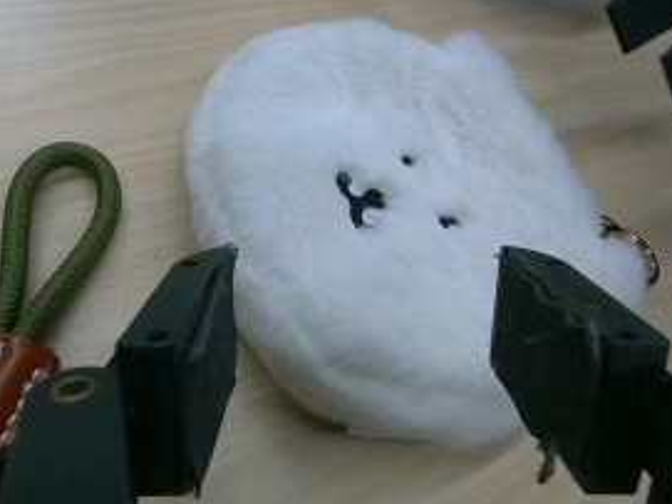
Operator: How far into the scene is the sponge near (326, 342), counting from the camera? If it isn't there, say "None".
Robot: None
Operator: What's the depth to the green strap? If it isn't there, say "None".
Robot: 151 mm
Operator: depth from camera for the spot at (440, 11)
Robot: 277 mm
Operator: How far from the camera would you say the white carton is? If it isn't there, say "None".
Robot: None
